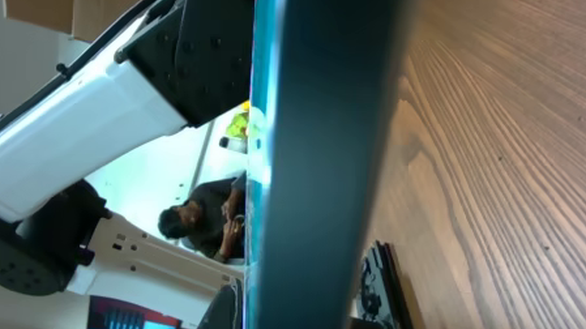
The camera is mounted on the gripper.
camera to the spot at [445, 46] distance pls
The spot at [445, 46] sits about 57.2 centimetres away.
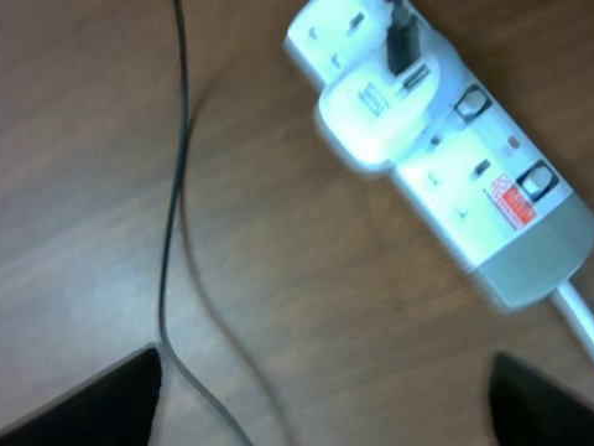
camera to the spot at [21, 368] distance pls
The spot at [21, 368] sits about 31.2 centimetres away.
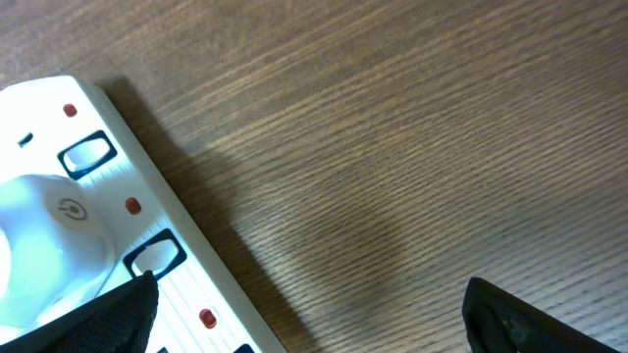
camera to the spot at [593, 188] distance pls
The spot at [593, 188] sits about 11.9 centimetres away.
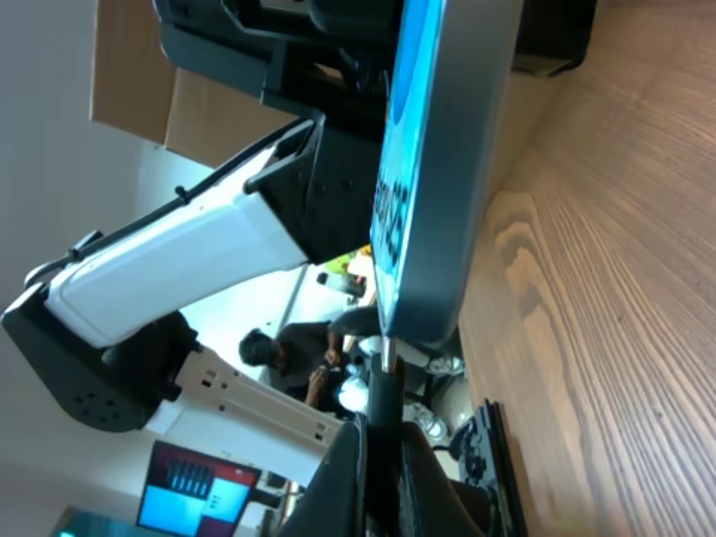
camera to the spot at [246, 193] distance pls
The spot at [246, 193] sits about 23.4 centimetres away.
